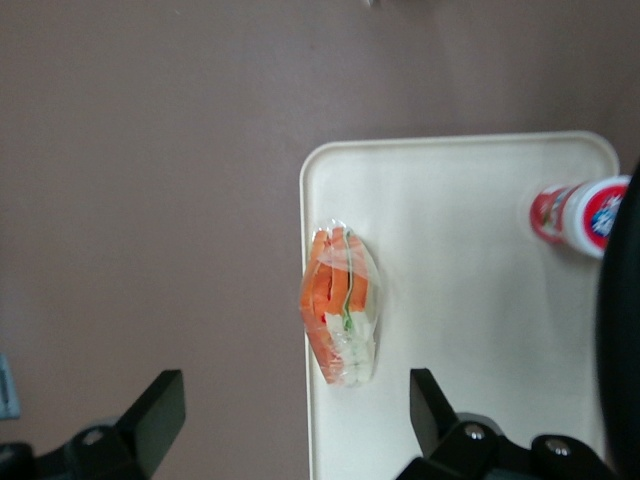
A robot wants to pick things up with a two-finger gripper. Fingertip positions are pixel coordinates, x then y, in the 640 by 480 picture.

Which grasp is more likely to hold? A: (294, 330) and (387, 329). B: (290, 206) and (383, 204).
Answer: A

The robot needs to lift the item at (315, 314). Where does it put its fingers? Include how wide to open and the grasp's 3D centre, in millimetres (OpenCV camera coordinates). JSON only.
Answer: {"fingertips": [[295, 323], [385, 326]], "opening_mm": 74, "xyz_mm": [12, 69, 315]}

